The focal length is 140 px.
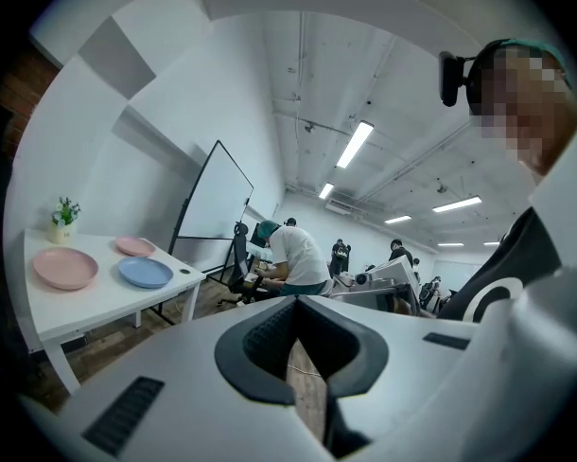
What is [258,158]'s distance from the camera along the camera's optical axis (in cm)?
238.3

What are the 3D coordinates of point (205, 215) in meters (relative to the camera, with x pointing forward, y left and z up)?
(1.321, 0.833, 0.154)

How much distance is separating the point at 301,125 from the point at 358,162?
64.49 inches

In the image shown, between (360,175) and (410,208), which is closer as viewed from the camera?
(360,175)

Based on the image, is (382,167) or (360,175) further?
(360,175)

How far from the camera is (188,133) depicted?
876 millimetres

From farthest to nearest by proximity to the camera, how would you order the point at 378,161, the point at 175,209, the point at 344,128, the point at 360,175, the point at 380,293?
1. the point at 360,175
2. the point at 378,161
3. the point at 344,128
4. the point at 175,209
5. the point at 380,293

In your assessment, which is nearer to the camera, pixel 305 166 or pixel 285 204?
pixel 305 166

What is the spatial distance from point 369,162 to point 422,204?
8.291ft

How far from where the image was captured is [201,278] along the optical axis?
733 millimetres

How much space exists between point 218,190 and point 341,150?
2.75 meters

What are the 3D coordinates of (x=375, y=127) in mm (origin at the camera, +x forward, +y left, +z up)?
(1797, -1437, 1718)

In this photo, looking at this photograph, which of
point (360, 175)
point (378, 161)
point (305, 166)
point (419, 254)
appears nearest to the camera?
point (378, 161)

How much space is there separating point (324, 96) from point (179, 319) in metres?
3.33

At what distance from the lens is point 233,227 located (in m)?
2.04

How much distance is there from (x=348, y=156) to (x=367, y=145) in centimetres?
63.7

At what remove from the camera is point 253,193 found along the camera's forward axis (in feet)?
8.90

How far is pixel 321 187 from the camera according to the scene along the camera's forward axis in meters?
4.85

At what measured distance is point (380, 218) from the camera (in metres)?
4.86

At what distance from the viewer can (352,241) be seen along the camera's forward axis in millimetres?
4939

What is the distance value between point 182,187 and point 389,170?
3.99 m

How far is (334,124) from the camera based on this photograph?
6.731 ft

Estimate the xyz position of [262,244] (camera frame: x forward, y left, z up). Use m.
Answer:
(3.079, 0.568, -0.301)
